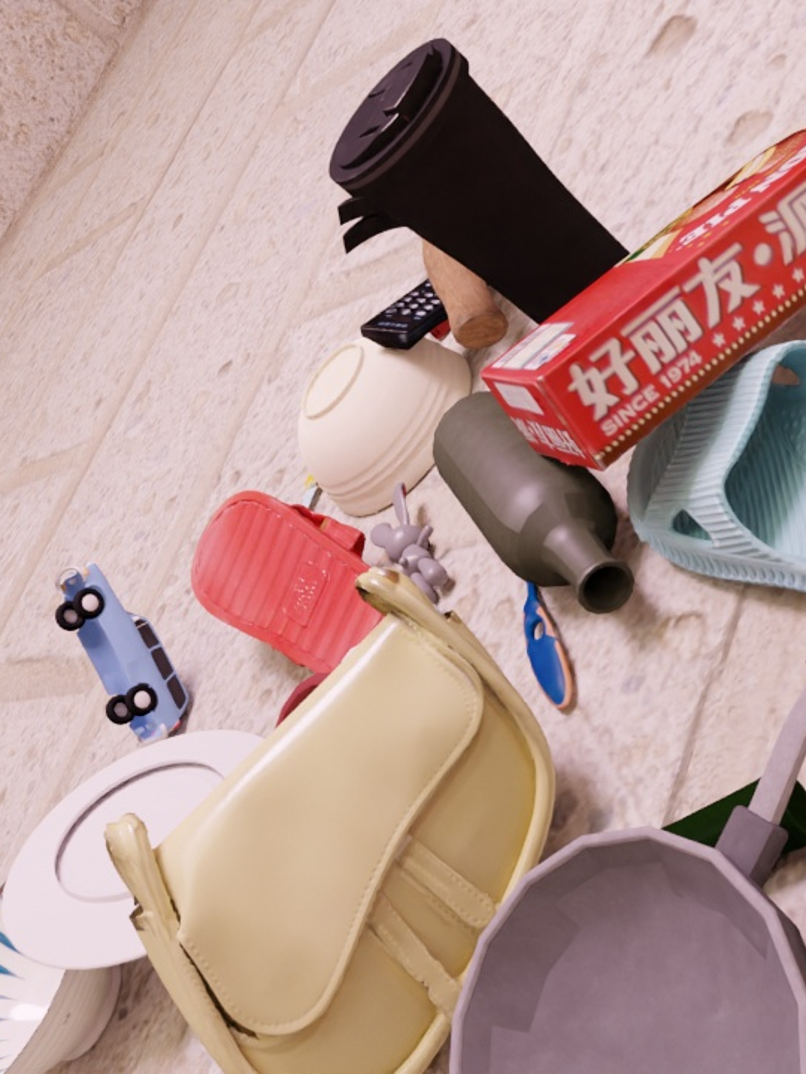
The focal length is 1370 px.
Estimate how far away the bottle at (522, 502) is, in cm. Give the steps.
Edges: (445, 413), (629, 598)
Physical span across the line of sight ≈ 15.1 cm
Span in the image = √((629 − 445)² + (598 − 413)²) = 261 px
Depth = focal length × physical span / span in the image = 1370 × 15.1 / 261 = 79.3 cm
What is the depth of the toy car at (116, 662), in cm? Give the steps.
Edges: (74, 568), (166, 737)
Physical span across the line of sight ≈ 15.0 cm
Span in the image = √((166 − 74)² + (737 − 568)²) = 192 px
Depth = focal length × physical span / span in the image = 1370 × 15.0 / 192 = 107.0 cm
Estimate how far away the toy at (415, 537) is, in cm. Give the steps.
Edges: (392, 492), (452, 588)
Physical span across the line of sight ≈ 7.5 cm
Span in the image = √((452 − 392)² + (588 − 492)²) = 113 px
Depth = focal length × physical span / span in the image = 1370 × 7.5 / 113 = 90.9 cm
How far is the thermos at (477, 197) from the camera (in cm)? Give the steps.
Edges: (364, 99), (548, 319)
Physical span across the line of sight ≈ 18.0 cm
Span in the image = √((548 − 364)² + (319 − 99)²) = 287 px
Depth = focal length × physical span / span in the image = 1370 × 18.0 / 287 = 85.9 cm
